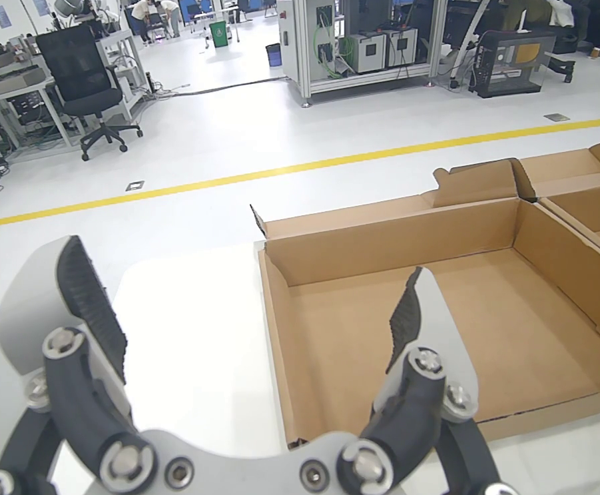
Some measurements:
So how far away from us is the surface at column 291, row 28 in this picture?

269 cm.

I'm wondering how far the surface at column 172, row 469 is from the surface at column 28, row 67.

~413 cm

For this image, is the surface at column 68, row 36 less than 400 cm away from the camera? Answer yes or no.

yes

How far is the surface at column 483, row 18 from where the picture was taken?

282 cm or so.

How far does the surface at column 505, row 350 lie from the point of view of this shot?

I'd say 33 cm.

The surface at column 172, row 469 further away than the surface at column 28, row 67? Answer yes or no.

no

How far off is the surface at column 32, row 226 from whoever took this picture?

I'd estimate 183 cm.

